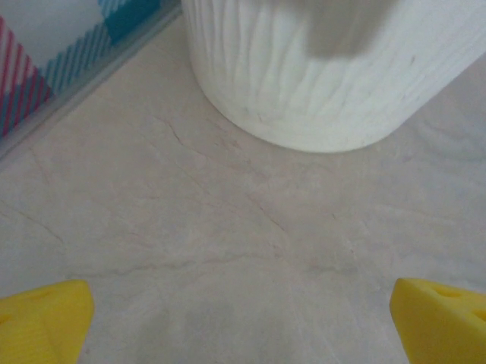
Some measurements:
What's the horizontal offset of the bin @ (318, 75) from the tool tip in this view? (in millimetres) Format: JSON Count right as positive.
Answer:
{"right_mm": 44}
In the gripper frame, how far must I translate up or down so I'm aligned with the bin @ (318, 75)? (in millimetres) Format: JSON Use signs: + is down.
Answer:
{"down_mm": -54}
From this vantage point, how far off is the bin @ (318, 75)? (in millimetres) Format: JSON
Answer:
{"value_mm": 163}
